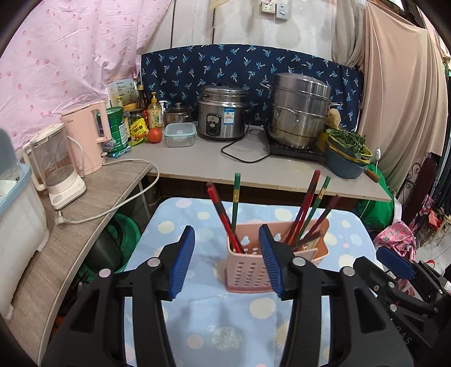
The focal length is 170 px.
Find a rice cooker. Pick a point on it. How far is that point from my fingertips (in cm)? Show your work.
Where the fingertips would meet: at (225, 228), depth ~ 13.1 cm
Rice cooker: at (223, 113), depth ~ 73.7 cm
Forward = object depth - fingertip depth = 73.7 - 13.1 = 60.6 cm
Right of the fingertips ~ -1.3 cm
Down from the fingertips ~ -34.8 cm
Total distance = sqrt(forward**2 + right**2 + down**2) = sqrt(60.6**2 + (-1.3)**2 + (-34.8)**2) = 69.9 cm
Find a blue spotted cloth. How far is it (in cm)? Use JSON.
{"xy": [225, 325], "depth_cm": 23.9}
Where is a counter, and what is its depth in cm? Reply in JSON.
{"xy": [214, 161], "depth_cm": 66.7}
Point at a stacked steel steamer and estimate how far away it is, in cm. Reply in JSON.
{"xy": [299, 110], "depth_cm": 61.3}
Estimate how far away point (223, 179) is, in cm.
57.3
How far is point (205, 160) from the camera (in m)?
0.668
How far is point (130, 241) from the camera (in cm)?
61.0
